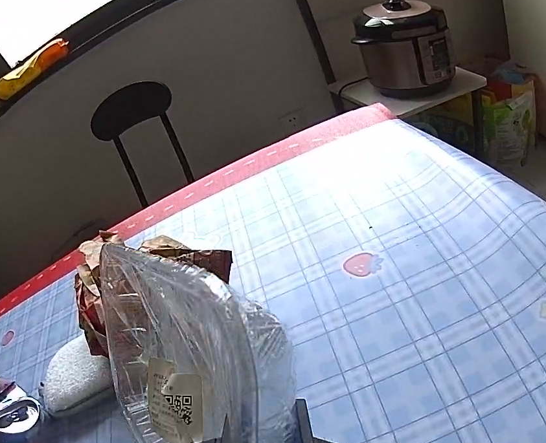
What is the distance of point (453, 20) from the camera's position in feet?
4.358

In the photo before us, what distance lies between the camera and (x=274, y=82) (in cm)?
128.1

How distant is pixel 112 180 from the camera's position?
48.24 inches

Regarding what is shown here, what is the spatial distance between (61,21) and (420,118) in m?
1.216

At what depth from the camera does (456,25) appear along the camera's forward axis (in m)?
1.343

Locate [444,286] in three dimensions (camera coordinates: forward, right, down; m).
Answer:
(0.258, 0.120, 0.041)

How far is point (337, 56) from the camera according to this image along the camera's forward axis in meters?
1.293

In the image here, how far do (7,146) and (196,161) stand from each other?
63.1 cm

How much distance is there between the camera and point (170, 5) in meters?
1.028

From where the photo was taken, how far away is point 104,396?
283 mm

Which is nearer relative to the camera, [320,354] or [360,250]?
[320,354]

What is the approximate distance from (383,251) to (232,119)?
1.082 meters

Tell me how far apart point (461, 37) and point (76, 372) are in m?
1.686

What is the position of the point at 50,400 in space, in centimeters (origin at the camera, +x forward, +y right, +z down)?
(28.6, -19.9, 14.9)

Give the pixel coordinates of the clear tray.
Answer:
(194, 357)

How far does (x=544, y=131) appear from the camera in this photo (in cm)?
134.7

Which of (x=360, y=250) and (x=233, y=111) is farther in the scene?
(x=233, y=111)
